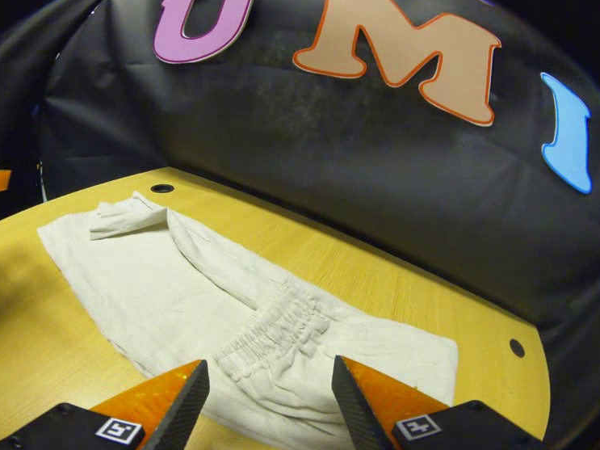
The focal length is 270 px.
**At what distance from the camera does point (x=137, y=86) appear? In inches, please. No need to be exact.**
Roughly 21 in.

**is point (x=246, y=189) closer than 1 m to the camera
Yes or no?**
yes

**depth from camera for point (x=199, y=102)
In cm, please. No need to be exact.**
About 49 cm.

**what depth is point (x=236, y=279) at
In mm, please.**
331 mm, roughly.

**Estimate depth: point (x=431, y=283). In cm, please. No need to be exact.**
That's 46 cm.

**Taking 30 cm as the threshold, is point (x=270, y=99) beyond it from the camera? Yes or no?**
yes

